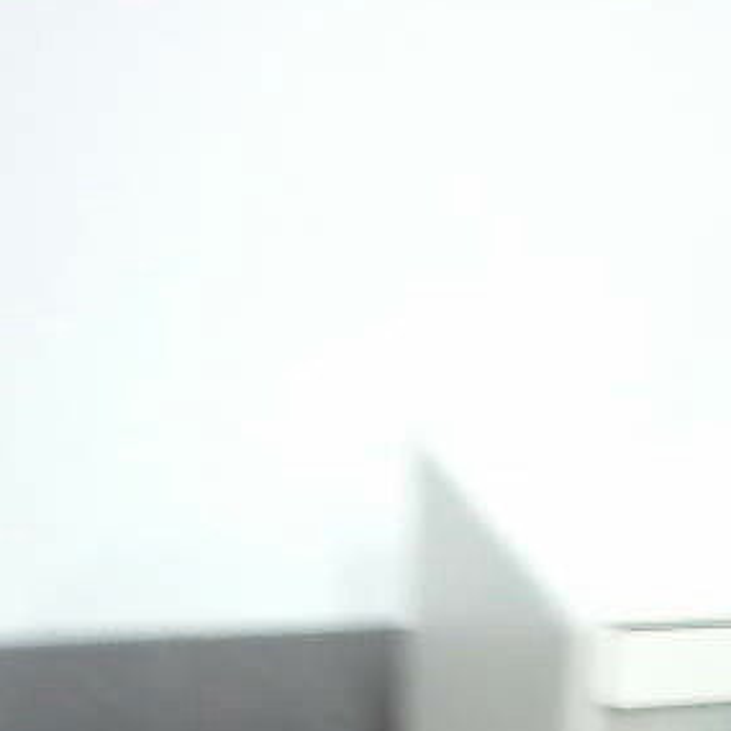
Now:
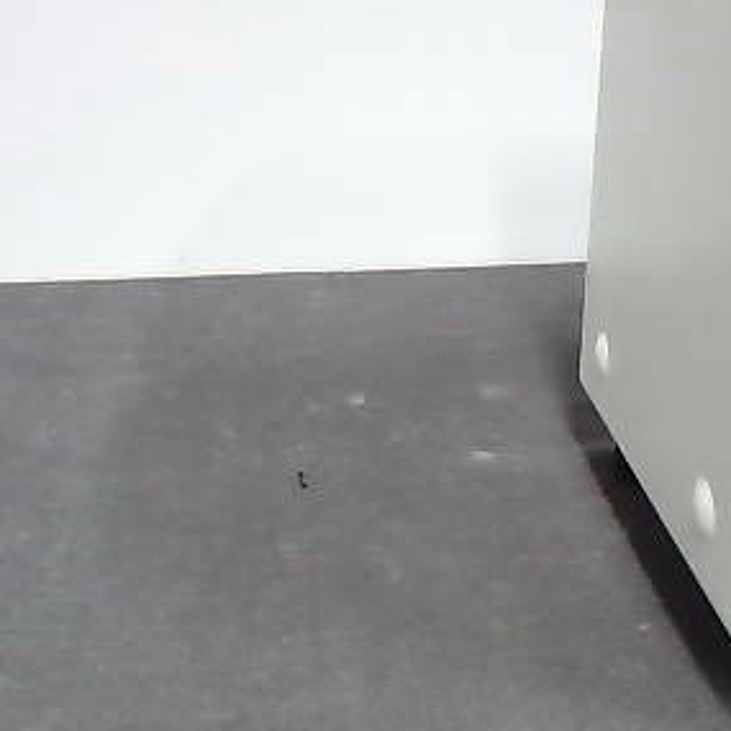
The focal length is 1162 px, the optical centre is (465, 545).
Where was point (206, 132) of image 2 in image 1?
[68, 521]
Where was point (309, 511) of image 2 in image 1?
out of view
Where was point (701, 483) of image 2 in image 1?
out of view
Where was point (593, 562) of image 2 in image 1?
out of view
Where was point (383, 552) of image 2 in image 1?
out of view
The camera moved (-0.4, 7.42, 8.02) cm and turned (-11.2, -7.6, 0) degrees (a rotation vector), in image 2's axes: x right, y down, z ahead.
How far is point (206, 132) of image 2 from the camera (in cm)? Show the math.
Same point in image 1: (68, 521)
Lens distortion: small
Without the rotation = (68, 521) rotated by (11.2, 7.6, 0) degrees = (227, 295)
Shift in y = 295 - 132 = 163 px
Pixels from centre = 295 - 545 = -250 px
Depth = (focal length · move down - pixels from centre · move ahead) / shift = (1162 · 7.42 - (-250) · 8.02) / 163 = (8622.04 - (-2005)) / 163 = 10627.04 / 163 = 65.2 cm
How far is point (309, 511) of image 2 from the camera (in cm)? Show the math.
Same point in image 1: out of view, so can't triangulate
Estimated depth ≈ 45.7 cm
